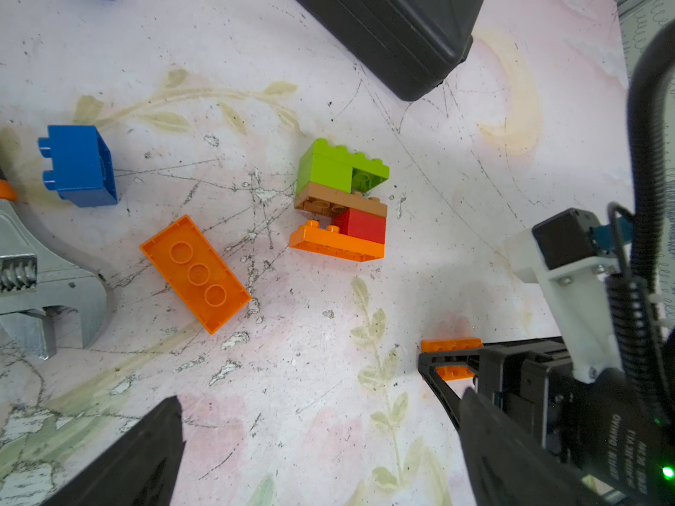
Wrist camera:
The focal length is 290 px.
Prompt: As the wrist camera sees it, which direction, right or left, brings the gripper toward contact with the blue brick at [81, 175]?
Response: left

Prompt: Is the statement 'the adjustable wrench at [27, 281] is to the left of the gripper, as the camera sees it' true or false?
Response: true

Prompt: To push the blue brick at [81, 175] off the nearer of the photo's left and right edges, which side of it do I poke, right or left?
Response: right

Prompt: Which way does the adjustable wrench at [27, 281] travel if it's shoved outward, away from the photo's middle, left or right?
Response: left

